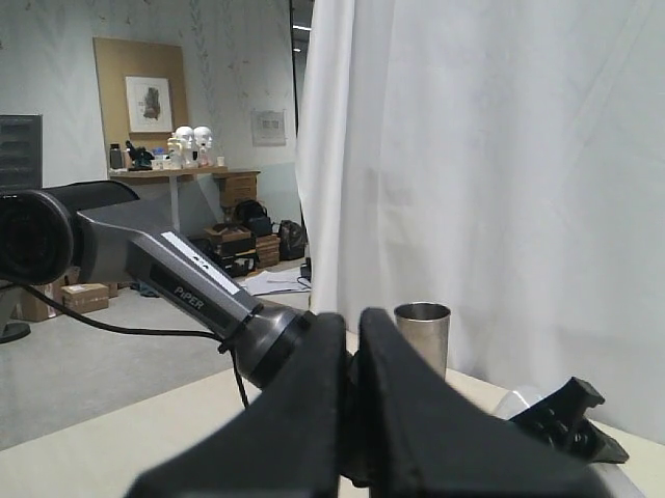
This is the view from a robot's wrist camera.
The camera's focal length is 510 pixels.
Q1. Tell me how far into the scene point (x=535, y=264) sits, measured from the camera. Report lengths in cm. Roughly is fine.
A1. 76

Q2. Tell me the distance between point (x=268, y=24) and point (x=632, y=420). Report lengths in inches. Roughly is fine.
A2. 192

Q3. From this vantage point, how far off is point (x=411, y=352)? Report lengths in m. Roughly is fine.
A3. 0.09

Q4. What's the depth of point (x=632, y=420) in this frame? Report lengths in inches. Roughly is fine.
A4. 28

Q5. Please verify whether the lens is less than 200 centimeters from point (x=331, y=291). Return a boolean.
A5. true

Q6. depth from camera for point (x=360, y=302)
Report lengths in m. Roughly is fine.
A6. 1.07

